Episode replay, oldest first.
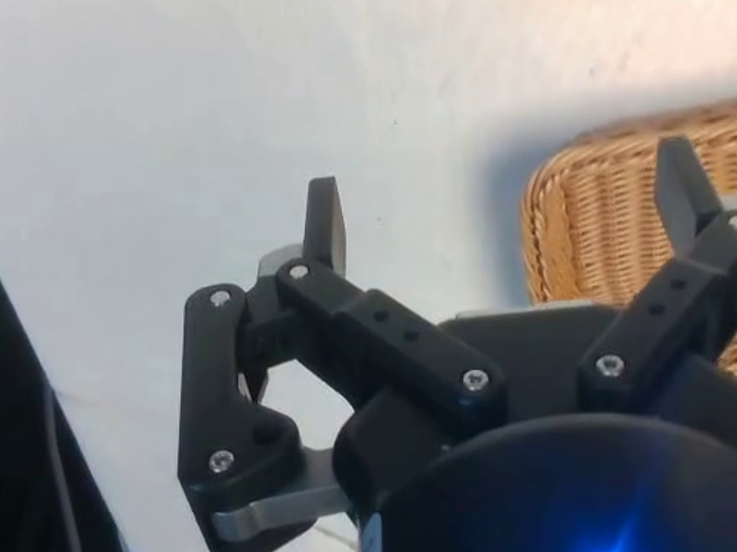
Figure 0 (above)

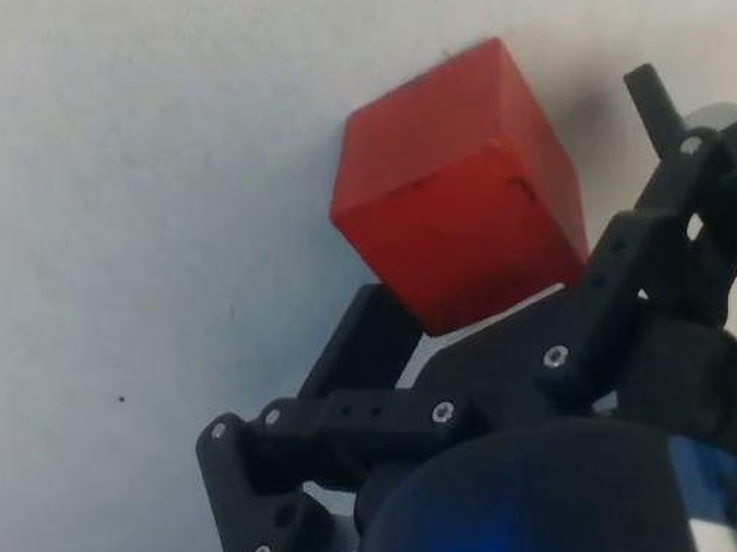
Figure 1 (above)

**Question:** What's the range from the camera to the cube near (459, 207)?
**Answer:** 0.202 metres.

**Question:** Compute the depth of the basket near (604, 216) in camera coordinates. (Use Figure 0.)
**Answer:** 0.560 metres.

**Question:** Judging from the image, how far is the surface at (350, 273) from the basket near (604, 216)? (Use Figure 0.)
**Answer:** 0.171 metres.

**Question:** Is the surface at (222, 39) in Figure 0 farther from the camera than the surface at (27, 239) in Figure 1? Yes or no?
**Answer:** Yes.

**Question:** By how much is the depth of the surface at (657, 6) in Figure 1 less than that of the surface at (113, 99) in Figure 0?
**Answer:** 0.279 metres.

